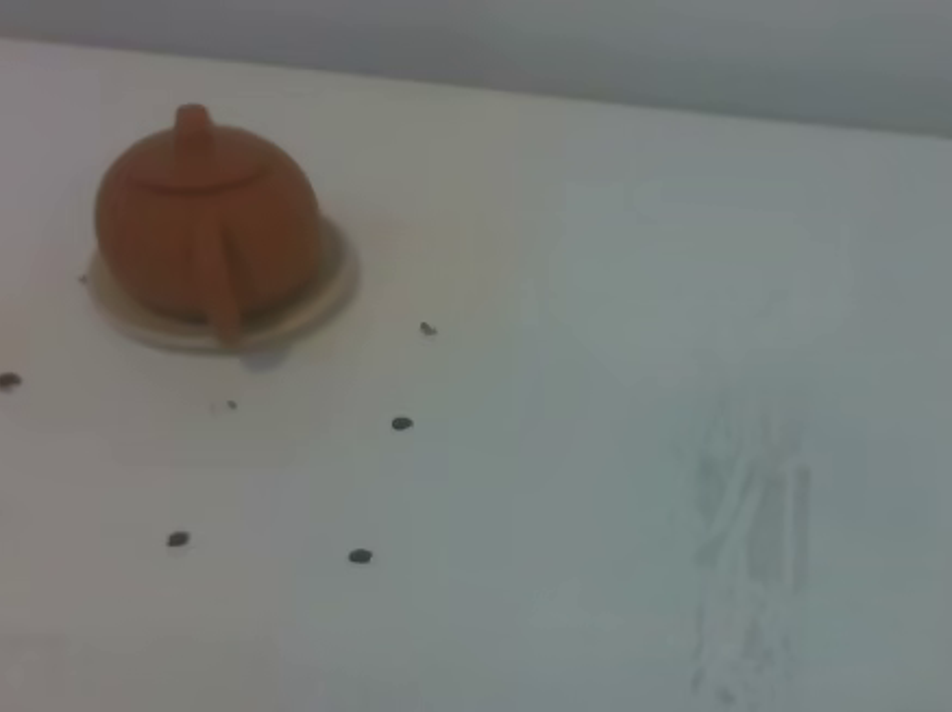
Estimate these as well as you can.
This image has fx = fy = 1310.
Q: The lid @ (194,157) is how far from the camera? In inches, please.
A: approximately 20.5 inches
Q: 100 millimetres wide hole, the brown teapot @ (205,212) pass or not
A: yes
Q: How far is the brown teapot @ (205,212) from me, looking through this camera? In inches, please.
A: approximately 20.3 inches
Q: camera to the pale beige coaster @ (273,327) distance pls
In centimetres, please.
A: approximately 53.8 centimetres
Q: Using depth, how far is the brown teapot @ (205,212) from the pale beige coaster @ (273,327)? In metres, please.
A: approximately 0.051 metres
